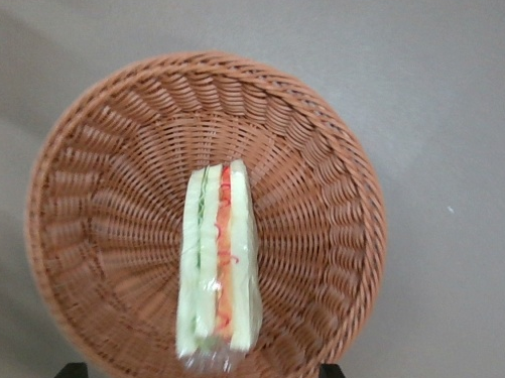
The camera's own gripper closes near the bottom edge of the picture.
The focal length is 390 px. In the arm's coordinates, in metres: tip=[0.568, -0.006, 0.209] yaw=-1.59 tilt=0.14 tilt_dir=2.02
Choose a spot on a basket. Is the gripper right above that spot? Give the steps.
Basket: pixel (170, 115)
Where the gripper would land: (235, 288)
Error right in the image ≈ -0.064 m
Error up in the image ≈ 0.120 m
Image right, in the arm's axes = (cos(yaw), sin(yaw)) = (cos(-1.59), sin(-1.59)) = (-0.019, -1.000)
Image up, in the arm's axes = (-sin(yaw), cos(yaw)) = (1.000, -0.019)
Move = error right * image right + error up * image up = -0.064 * (-0.019, -1.000) + 0.120 * (1.000, -0.019) = (0.121, 0.062) m
Goal = tip + move = (0.568, -0.006) + (0.121, 0.062) = (0.689, 0.056) m
Distance to move = sqrt(0.121^2 + 0.062^2) = 0.136 m
Lined up (within 0.02 m)? 0.136 >= 0.02, so no
